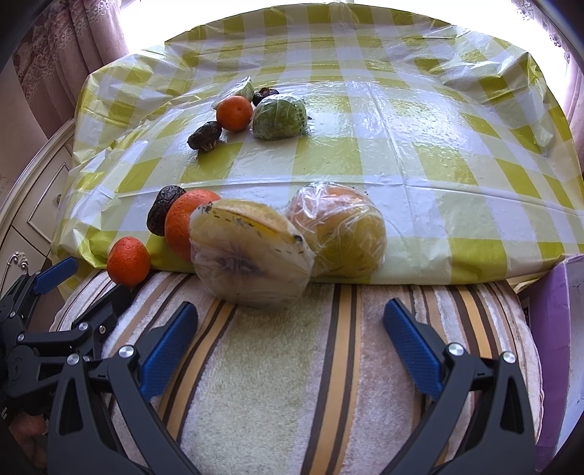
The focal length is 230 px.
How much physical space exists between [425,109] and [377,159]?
154 mm

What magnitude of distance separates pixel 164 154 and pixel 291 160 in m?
0.173

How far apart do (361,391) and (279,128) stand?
8.24 inches

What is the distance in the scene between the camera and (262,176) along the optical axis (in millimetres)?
178

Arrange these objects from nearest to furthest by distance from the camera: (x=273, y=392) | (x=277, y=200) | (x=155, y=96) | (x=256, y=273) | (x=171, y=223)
1. (x=273, y=392)
2. (x=256, y=273)
3. (x=171, y=223)
4. (x=277, y=200)
5. (x=155, y=96)

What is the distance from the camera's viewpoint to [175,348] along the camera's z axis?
0.079 meters

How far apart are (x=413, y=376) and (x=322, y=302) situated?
6.0 cm

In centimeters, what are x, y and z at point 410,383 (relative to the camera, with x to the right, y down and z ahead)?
(5.1, 6.1, 7.2)

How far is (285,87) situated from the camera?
0.292m

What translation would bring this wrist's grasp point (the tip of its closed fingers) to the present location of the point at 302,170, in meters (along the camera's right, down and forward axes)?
(0.008, -0.093, 0.046)

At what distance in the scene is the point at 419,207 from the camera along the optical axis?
0.140 meters

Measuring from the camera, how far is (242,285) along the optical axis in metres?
0.104

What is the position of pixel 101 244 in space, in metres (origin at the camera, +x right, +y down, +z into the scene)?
(-0.194, 0.004, 0.170)

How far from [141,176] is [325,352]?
267 millimetres

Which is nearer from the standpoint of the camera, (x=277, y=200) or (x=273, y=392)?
(x=273, y=392)

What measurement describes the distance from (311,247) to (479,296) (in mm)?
124

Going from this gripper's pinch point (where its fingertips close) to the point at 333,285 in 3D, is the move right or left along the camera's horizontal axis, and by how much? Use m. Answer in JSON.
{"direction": "right", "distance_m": 0.023}

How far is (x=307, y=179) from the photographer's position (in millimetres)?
168

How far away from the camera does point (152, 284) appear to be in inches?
5.27

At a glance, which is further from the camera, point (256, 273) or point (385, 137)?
point (385, 137)

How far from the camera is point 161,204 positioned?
13.2 cm

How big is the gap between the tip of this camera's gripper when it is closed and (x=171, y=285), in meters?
0.081

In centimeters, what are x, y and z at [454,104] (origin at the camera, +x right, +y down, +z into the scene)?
(25.4, -21.1, 23.1)

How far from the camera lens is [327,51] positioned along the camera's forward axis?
366mm

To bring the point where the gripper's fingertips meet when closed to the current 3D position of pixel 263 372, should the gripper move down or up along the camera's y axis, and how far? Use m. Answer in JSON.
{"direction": "down", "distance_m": 0.019}

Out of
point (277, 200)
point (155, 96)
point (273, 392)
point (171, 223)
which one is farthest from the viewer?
point (155, 96)

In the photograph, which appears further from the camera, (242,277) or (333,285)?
(333,285)
